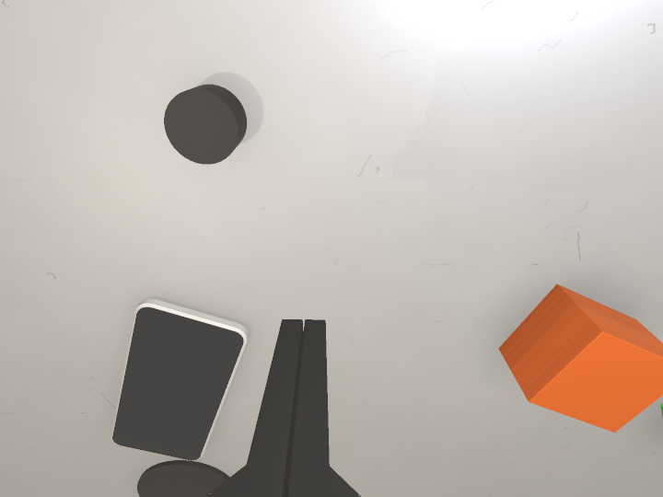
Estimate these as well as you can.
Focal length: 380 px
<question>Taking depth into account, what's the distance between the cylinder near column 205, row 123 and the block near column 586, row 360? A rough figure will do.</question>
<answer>245 mm.</answer>
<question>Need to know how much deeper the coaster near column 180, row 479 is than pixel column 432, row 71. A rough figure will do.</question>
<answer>158 mm.</answer>
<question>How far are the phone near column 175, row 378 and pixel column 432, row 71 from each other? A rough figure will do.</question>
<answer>264 mm.</answer>
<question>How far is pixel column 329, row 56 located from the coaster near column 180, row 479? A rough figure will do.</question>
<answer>373 mm.</answer>
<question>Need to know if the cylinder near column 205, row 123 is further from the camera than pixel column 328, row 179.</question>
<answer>Nope.</answer>
